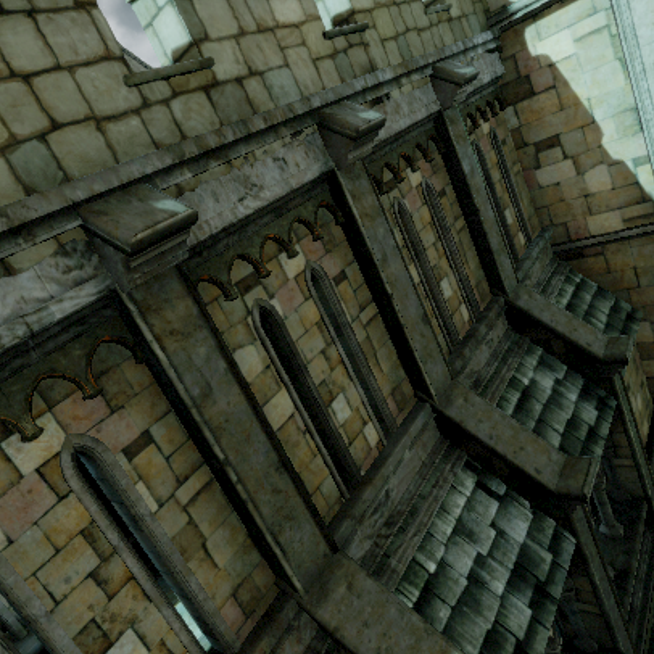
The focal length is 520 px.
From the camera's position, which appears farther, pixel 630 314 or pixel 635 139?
pixel 630 314

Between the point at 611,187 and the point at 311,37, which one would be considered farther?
the point at 611,187

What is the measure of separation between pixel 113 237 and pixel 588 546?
733cm

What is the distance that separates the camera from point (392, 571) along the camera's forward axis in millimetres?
6004

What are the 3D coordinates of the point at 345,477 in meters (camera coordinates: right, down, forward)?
(0.21, 1.80, 6.16)

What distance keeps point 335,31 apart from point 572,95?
6193 millimetres

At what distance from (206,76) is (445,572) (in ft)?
19.9

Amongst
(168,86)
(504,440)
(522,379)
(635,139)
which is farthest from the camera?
(635,139)

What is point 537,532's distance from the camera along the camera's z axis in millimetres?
7002

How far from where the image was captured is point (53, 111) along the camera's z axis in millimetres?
3754

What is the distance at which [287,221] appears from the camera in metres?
5.74

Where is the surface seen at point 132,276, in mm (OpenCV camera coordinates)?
(-1466, -381, 3814)

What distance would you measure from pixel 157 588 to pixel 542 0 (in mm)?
11104

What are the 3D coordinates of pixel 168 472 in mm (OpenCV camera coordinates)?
(-1370, 1255, 4357)

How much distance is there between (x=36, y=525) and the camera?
3.55 m

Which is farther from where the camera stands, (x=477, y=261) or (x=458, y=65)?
(x=477, y=261)

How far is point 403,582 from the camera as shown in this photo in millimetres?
5982

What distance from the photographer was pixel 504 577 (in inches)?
253

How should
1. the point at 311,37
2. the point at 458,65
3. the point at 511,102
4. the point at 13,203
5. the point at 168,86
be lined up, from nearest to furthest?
the point at 13,203 < the point at 168,86 < the point at 311,37 < the point at 458,65 < the point at 511,102

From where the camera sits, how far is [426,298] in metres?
7.81

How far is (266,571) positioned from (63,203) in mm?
3783

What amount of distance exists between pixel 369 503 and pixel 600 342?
18.4 ft

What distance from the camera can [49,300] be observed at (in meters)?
3.57
